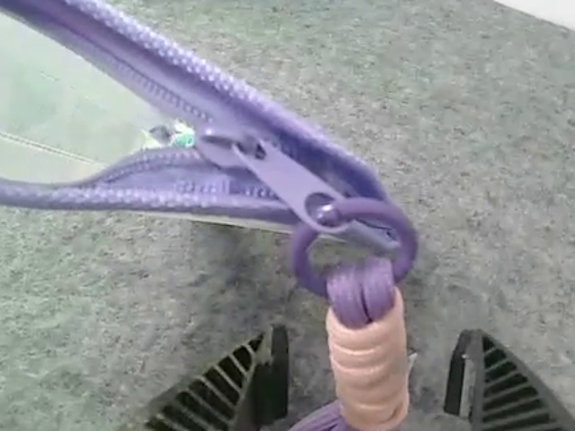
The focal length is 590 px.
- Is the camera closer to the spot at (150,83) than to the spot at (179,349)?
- Yes.
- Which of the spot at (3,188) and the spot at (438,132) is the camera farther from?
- The spot at (438,132).
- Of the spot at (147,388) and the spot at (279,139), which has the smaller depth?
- The spot at (279,139), by the look of it.
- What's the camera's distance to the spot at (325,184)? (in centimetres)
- Its depth is about 11.3 centimeters.
